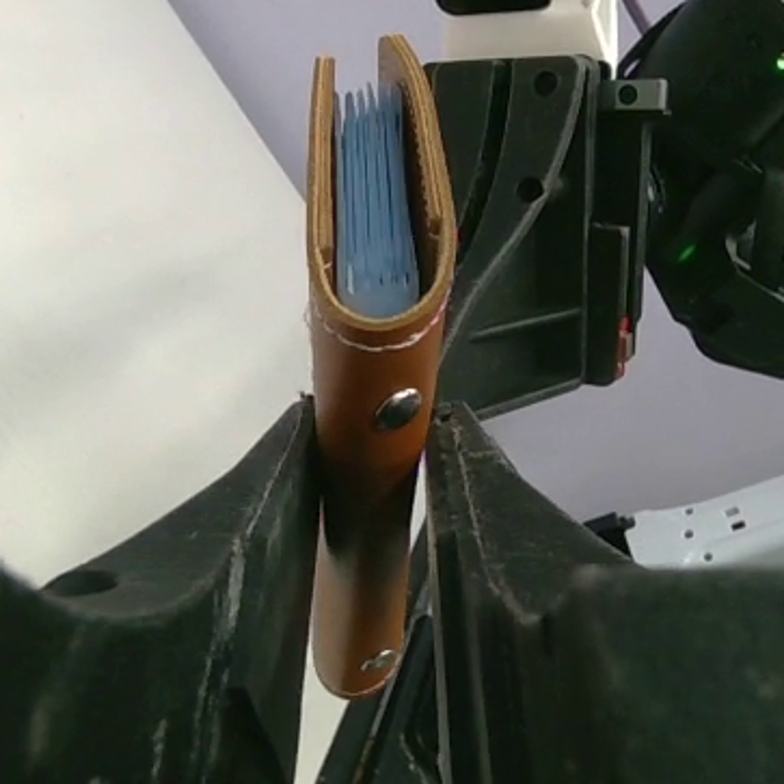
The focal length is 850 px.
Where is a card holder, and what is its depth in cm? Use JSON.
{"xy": [383, 223], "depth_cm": 11.2}
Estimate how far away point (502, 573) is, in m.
0.075
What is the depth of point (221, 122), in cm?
74.0
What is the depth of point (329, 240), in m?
0.108
